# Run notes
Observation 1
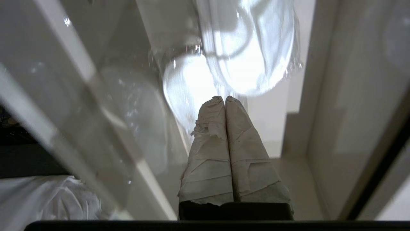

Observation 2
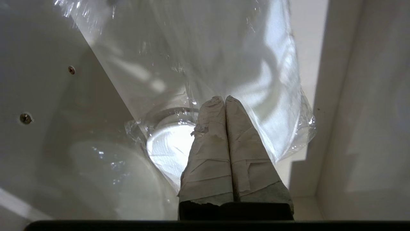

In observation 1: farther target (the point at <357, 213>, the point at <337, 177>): point at <337, 177>
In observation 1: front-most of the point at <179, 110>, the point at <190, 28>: point at <190, 28>
